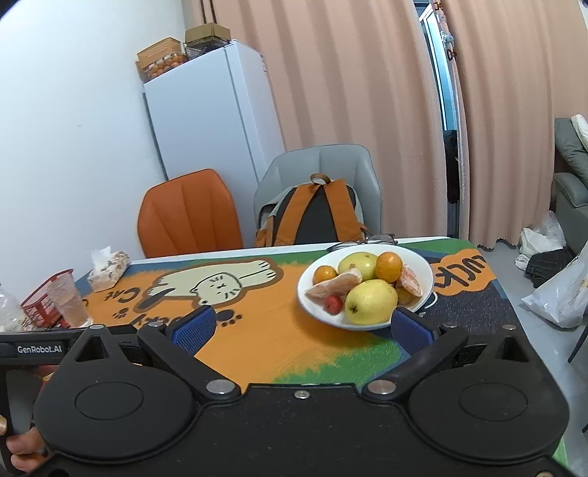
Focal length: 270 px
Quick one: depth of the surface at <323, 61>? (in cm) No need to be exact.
129 centimeters.

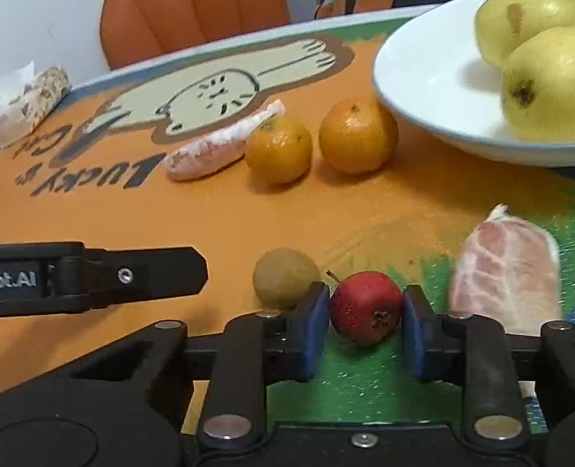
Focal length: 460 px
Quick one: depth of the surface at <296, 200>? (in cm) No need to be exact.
25 centimeters.

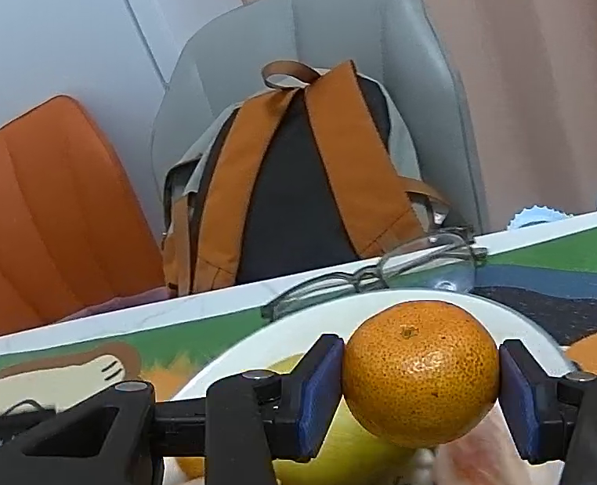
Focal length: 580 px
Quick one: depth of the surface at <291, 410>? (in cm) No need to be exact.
10 centimeters.

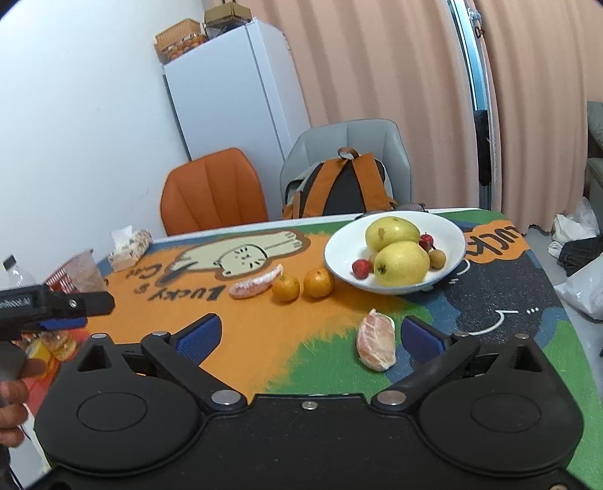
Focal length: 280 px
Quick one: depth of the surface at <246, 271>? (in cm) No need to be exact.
49 centimeters.

